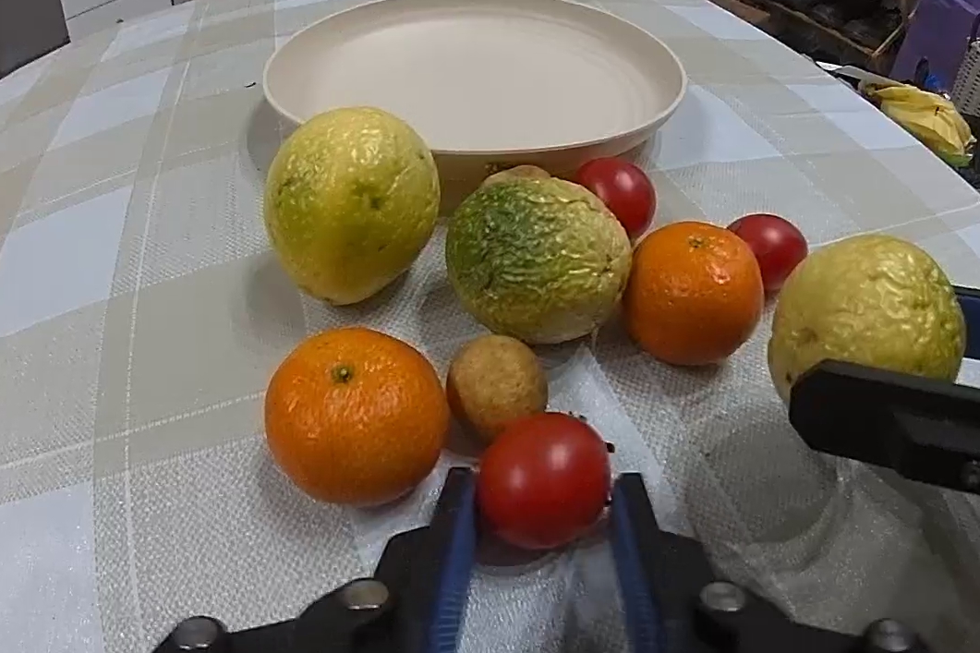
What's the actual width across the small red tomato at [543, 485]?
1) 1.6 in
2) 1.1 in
2) 1.1 in
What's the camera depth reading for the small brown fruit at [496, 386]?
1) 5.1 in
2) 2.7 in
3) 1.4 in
1) 5.1 in
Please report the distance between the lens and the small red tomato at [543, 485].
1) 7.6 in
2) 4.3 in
2) 4.3 in
